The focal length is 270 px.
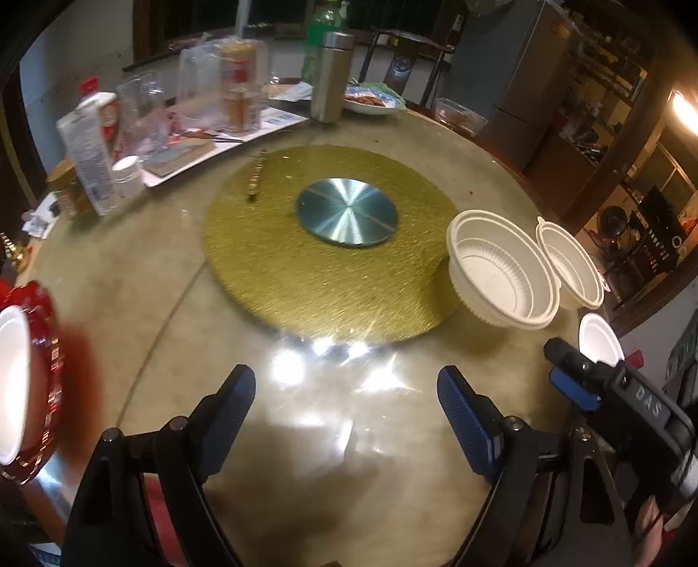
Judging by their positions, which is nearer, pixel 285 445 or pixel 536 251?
pixel 285 445

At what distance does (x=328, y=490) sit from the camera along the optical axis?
6.74 inches

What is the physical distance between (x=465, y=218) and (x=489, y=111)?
4.374ft

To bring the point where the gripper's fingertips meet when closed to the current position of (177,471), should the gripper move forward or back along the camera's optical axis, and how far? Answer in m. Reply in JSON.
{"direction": "back", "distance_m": 0.080}

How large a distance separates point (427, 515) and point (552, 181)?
2.06 m

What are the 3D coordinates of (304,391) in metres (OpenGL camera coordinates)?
(-0.035, -0.081, -0.213)

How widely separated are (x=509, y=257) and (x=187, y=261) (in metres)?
0.37

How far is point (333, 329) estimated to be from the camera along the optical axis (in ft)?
0.73

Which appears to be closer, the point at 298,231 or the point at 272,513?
the point at 272,513

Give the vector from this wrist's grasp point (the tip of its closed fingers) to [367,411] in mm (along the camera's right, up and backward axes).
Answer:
(19, -64, -82)

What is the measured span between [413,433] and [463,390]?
0.14 metres

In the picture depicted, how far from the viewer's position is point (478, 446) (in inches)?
2.83

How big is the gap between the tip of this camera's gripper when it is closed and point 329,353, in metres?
0.10

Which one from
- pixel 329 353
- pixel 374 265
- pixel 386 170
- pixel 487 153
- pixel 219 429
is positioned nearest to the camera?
pixel 219 429

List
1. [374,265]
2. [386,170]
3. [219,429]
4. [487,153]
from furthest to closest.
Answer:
[487,153]
[386,170]
[374,265]
[219,429]

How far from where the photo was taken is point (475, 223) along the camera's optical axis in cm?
26.4

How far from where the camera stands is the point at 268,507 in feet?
0.51

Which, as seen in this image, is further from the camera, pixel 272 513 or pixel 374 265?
pixel 374 265

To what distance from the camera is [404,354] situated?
0.806 feet

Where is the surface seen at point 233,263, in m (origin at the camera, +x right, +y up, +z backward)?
(-0.108, 0.030, -0.240)

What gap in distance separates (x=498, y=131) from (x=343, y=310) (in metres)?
1.52

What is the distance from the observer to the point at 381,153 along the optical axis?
43.1cm

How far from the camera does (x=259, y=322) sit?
0.776ft

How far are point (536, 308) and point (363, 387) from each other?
0.658ft

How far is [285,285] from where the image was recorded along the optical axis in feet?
0.78

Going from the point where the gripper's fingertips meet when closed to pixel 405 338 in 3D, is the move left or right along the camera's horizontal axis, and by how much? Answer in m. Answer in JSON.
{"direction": "right", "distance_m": 0.053}

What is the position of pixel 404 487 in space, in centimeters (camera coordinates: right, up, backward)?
(4.9, -16.2, -18.0)
